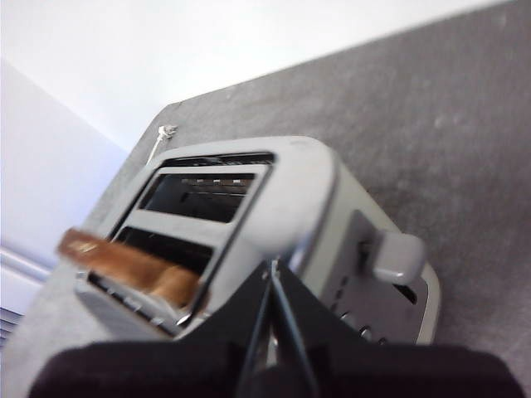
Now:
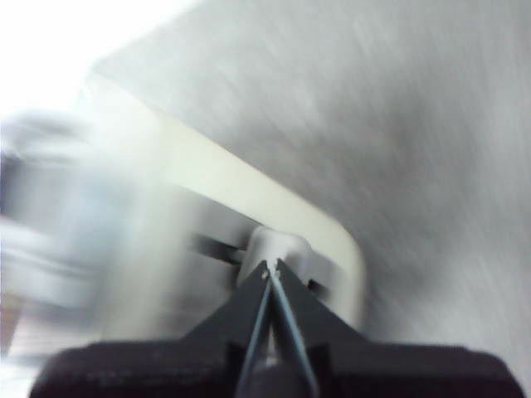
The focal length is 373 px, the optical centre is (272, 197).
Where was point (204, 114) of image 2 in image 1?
hidden
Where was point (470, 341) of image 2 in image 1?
out of view
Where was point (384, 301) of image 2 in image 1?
[459, 324]
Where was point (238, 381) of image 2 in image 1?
on the gripper
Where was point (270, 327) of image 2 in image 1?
on the gripper
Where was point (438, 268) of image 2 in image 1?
[508, 299]
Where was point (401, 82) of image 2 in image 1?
[473, 152]
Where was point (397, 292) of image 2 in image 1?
[470, 317]
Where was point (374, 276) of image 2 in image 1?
[449, 303]
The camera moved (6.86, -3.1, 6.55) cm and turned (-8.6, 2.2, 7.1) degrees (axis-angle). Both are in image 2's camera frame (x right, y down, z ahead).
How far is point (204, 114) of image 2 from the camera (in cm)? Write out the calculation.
Same point in image 1: hidden, so can't triangulate
Estimated depth ≈ 47.3 cm
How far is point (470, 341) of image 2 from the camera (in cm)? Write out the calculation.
Same point in image 1: out of view, so can't triangulate
Estimated depth ≈ 20.0 cm
